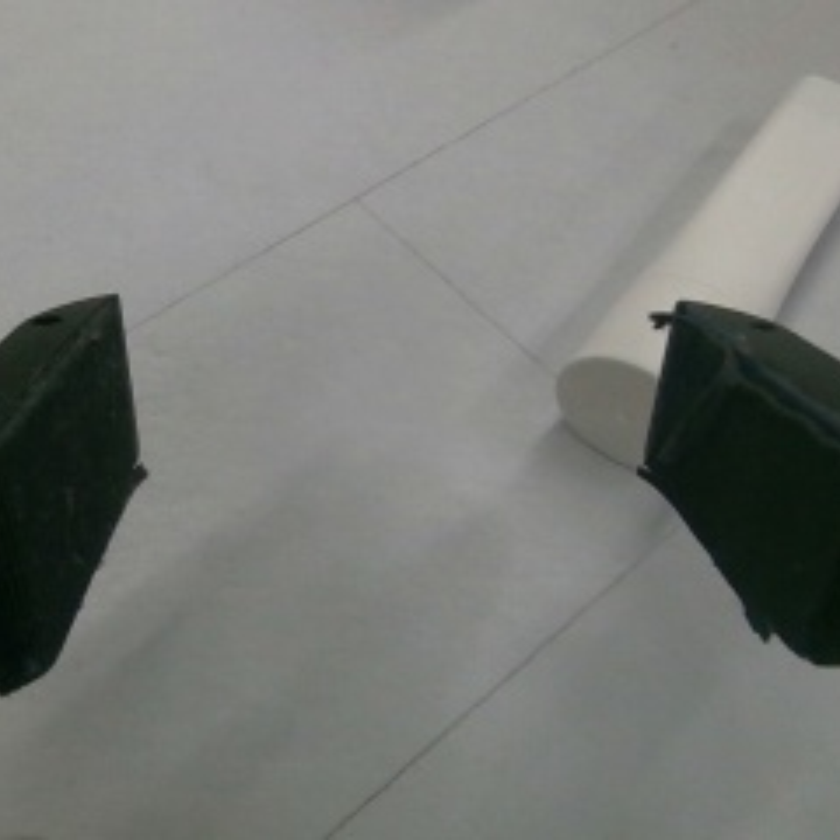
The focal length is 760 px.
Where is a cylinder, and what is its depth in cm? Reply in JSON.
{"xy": [736, 229], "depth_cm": 13.0}
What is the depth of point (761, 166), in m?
0.138
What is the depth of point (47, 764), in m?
0.110
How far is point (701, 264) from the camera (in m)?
0.125
